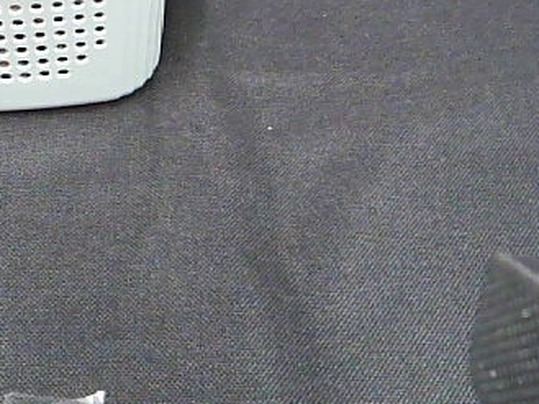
How far am I from the white plastic box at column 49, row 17, measured at the fingertips? Use mm. Just the number.
302
